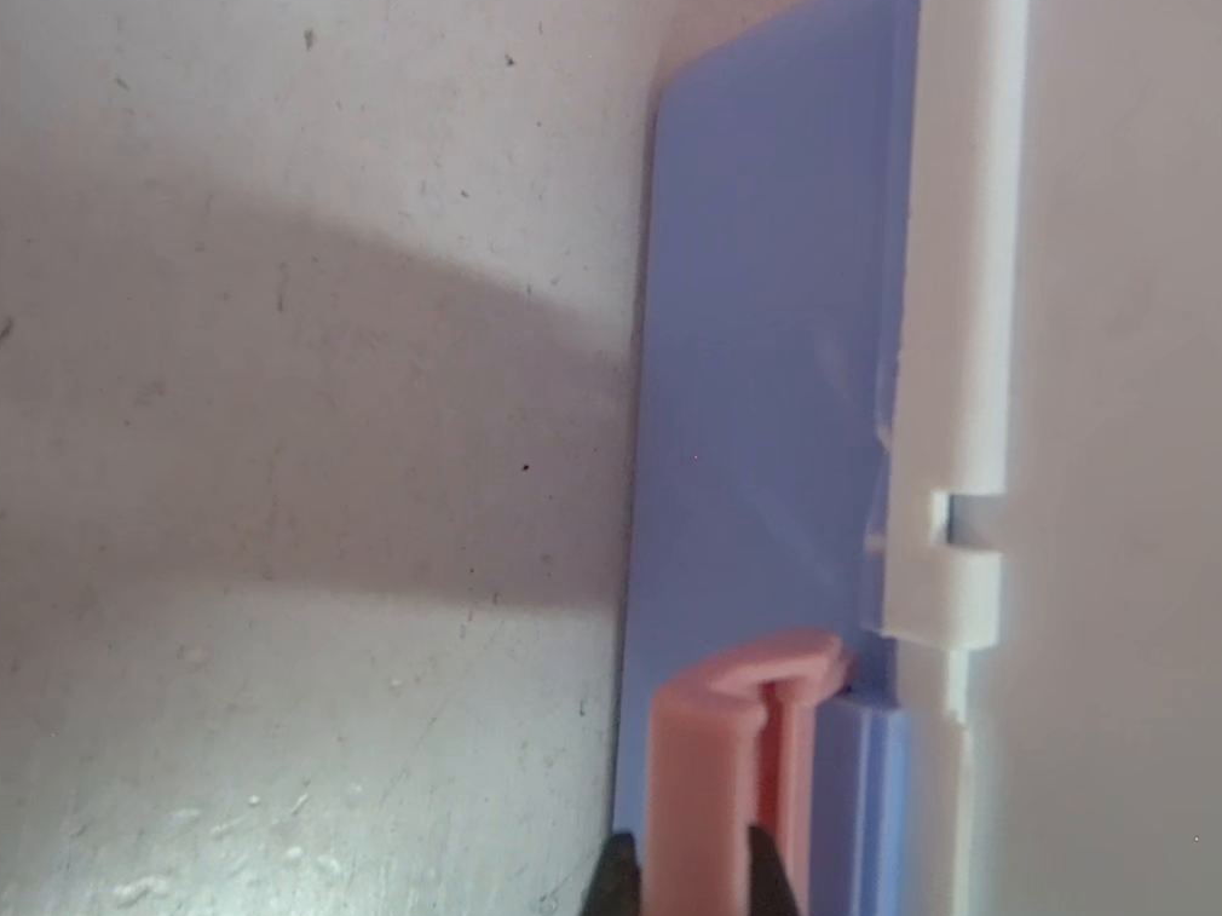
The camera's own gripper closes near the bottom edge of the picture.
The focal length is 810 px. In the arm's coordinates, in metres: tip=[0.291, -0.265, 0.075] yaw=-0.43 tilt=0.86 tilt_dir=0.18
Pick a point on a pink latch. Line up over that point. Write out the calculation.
Pink latch: pixel (705, 755)
Where the gripper would land: (409, 735)
Error right in the picture: about -0.010 m (measured in the arm's xy plane; from this camera angle, the point appears right of the landing spot)
Error up in the picture: about 0.023 m (measured in the arm's xy plane; from this camera angle, the point appears below the landing spot)
Picture right, in the arm's axes = (cos(yaw), sin(yaw)) = (cos(-0.43), sin(-0.43)) = (0.909, -0.417)
Picture up, in the arm's axes = (-sin(yaw), cos(yaw)) = (0.417, 0.909)
Move = error right * picture right + error up * picture up = -0.010 * (0.909, -0.417) + 0.023 * (0.417, 0.909) = (0.001, 0.025) m
Goal = tip + move = (0.291, -0.265) + (0.001, 0.025) = (0.292, -0.240) m
Length of the move = sqrt(0.001^2 + 0.025^2) = 0.025 m
Lined up already (within 0.02 m)? 0.025 >= 0.02, so no
